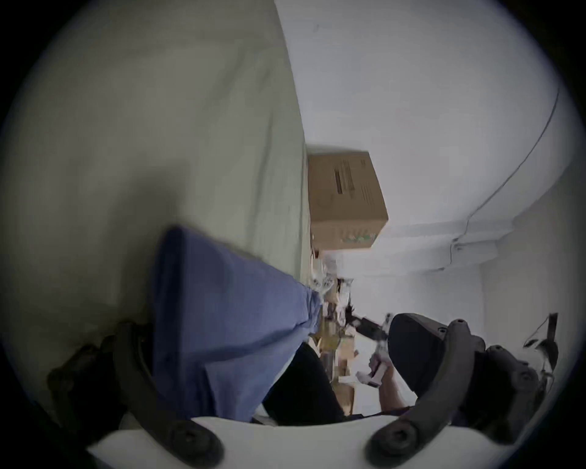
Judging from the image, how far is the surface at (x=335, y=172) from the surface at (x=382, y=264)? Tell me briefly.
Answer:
Looks like 8.4 ft.
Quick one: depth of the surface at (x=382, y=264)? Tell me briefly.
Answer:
Estimated at 10.0 ft.
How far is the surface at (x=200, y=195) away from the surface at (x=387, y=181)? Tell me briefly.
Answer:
Estimated: 5.6 ft.
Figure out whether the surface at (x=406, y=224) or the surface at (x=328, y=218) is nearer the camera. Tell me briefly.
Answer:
The surface at (x=328, y=218), I think.
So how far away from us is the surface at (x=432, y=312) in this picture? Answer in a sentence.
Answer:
Its depth is about 9.0 ft.
